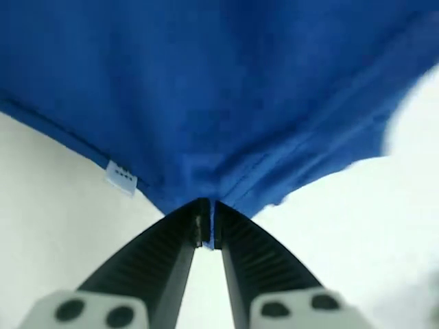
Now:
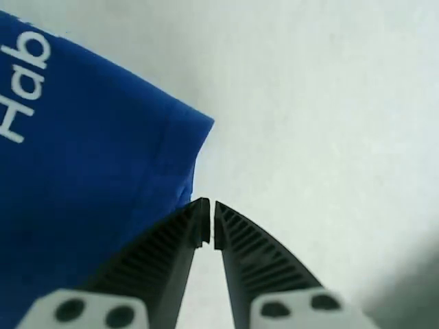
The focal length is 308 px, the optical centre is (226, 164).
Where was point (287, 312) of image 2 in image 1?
on the gripper
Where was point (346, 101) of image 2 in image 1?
out of view
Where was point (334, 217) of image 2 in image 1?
out of view
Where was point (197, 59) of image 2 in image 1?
out of view
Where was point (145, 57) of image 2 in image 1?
out of view
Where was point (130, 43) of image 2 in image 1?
out of view
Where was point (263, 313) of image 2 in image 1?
on the gripper
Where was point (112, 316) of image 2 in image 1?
on the gripper
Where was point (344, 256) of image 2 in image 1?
out of view
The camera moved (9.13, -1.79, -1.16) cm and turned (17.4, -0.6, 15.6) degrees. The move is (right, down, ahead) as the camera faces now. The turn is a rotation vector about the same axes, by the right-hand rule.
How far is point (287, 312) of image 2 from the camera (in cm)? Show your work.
In image 1: it moves with the camera, so can't triangulate
Depth: about 7.3 cm
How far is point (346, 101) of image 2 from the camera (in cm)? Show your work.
In image 1: out of view, so can't triangulate
Depth: about 15.8 cm
